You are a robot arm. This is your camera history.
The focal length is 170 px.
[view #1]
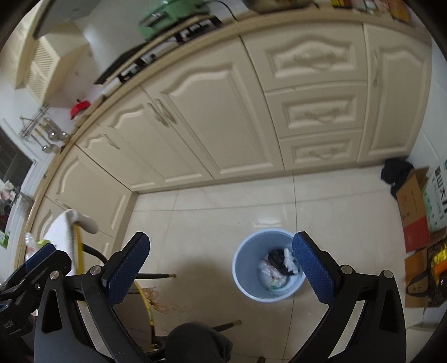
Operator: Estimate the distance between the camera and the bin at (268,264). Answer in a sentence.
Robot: Looking through the camera, the bin at (268,264) is about 0.639 meters away.
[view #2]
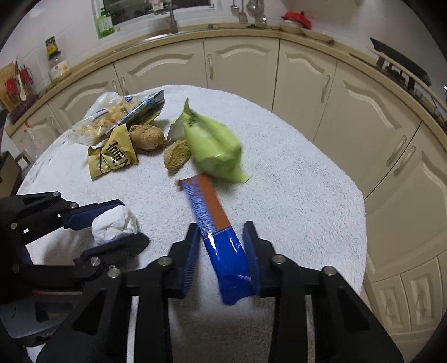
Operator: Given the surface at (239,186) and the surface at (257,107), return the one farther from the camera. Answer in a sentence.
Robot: Between the surface at (257,107) and the surface at (239,186), the one that lies farther from the camera is the surface at (257,107).
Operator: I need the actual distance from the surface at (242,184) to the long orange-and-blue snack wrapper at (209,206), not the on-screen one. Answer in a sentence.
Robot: From the surface at (242,184) to the long orange-and-blue snack wrapper at (209,206) it is 0.037 meters.
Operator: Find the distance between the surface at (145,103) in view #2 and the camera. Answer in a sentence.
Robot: From where the picture was taken, the surface at (145,103) in view #2 is about 0.170 meters away.
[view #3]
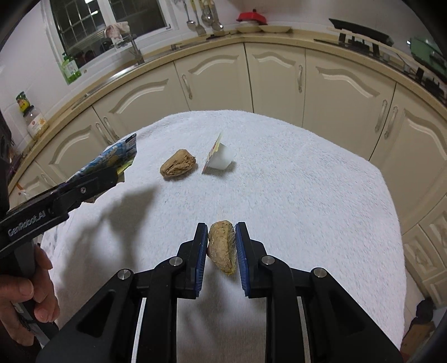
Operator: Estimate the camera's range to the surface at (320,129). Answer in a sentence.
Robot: From the lens, the surface at (320,129) is about 0.704 meters away.
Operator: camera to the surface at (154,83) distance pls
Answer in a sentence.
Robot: The camera is separated from the surface at (154,83) by 0.657 meters.
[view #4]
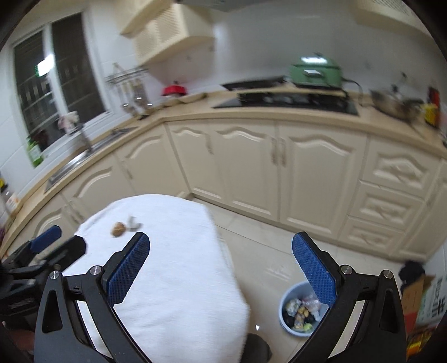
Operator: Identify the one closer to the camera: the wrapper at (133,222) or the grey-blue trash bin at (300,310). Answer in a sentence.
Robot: For the wrapper at (133,222) versus the grey-blue trash bin at (300,310), closer to the camera is the wrapper.
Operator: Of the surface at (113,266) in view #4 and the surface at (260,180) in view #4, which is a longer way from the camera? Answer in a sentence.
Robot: Between the surface at (113,266) in view #4 and the surface at (260,180) in view #4, the one lying at greater depth is the surface at (260,180) in view #4.
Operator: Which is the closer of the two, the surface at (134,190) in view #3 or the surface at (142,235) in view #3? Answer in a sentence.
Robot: The nearer to the camera, of the surface at (134,190) in view #3 and the surface at (142,235) in view #3, is the surface at (142,235) in view #3.
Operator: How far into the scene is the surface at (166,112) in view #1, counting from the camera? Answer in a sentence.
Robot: The estimated depth of the surface at (166,112) in view #1 from the camera is 0.633 meters.
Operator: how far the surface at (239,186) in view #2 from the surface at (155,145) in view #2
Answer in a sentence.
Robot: The segment joining the surface at (239,186) in view #2 and the surface at (155,145) in view #2 has a length of 0.098 meters.
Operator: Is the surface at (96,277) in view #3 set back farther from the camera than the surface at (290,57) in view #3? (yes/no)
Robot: No.
